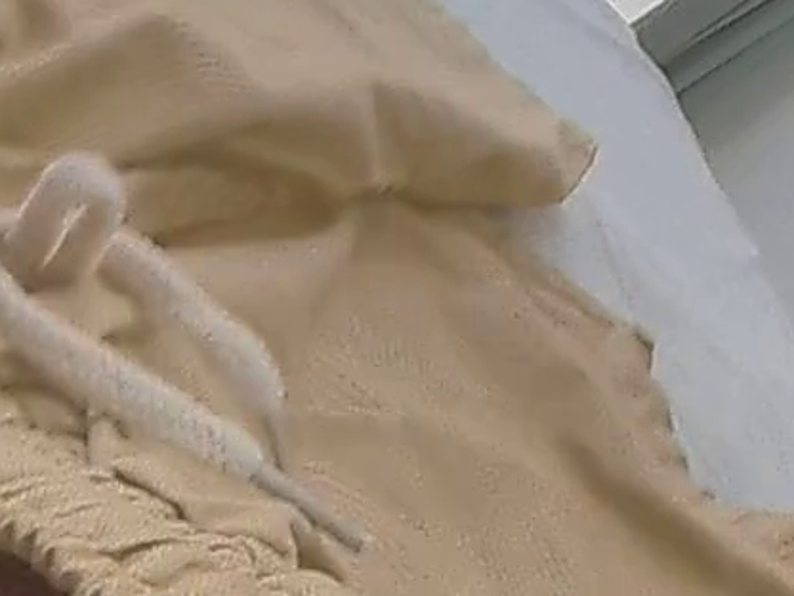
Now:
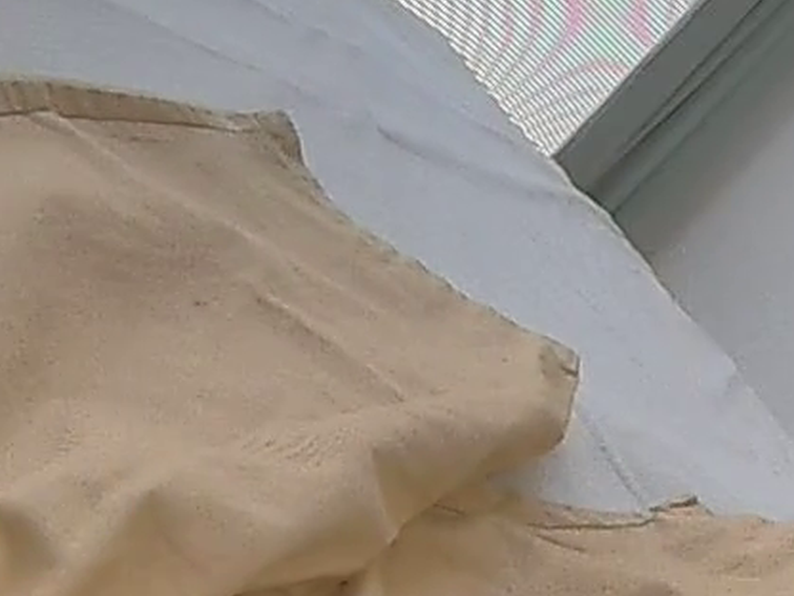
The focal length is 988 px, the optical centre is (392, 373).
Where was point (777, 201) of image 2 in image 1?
out of view
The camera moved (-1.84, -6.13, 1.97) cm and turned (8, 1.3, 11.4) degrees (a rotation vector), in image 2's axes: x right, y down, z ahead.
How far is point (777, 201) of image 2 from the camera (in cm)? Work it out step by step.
Match in image 1: out of view, so can't triangulate
Depth by eye ≈ 209.2 cm
